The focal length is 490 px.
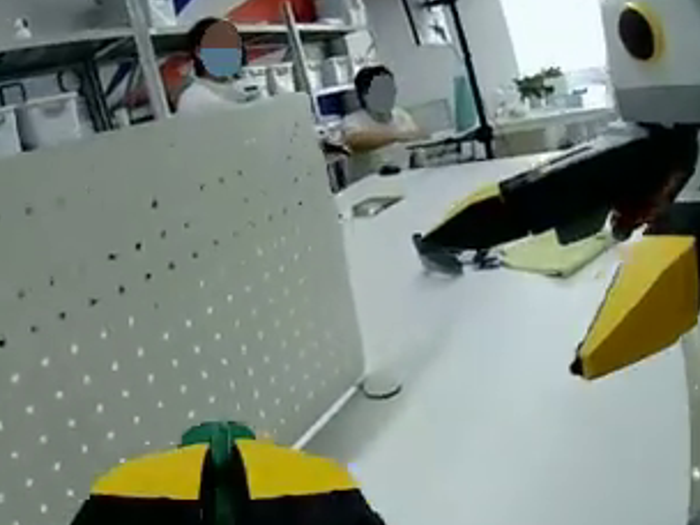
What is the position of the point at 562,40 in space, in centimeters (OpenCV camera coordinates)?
(264.0, -239.8, 487.2)

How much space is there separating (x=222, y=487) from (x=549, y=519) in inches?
14.11

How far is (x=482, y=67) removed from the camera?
5.467 m

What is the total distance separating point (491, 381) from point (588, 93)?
159.53 inches

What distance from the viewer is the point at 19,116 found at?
179.2 cm

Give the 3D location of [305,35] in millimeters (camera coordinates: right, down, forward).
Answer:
(-323, -2009, 4014)

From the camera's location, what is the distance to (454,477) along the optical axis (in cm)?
43.3

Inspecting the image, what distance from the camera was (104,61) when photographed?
2689 millimetres

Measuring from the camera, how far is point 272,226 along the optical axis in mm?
478

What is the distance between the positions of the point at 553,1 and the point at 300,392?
5787 millimetres

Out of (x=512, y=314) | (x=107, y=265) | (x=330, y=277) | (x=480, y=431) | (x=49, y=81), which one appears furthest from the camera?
(x=49, y=81)

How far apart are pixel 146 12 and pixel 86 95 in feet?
2.233

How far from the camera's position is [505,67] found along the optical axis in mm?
5338

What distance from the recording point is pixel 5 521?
0.244 metres

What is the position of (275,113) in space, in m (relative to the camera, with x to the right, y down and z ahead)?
(-0.074, -0.152, 0.480)

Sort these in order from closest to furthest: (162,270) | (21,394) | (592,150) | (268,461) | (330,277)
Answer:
(268,461)
(592,150)
(21,394)
(162,270)
(330,277)

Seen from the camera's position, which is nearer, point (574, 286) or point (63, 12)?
point (574, 286)

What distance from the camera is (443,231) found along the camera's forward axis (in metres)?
0.244

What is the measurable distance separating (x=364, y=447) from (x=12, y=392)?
1.180 feet

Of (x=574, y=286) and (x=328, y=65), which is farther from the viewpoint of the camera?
(x=328, y=65)

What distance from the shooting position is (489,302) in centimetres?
77.2

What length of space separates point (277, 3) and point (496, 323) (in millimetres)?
4479

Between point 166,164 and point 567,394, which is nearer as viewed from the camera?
point 166,164
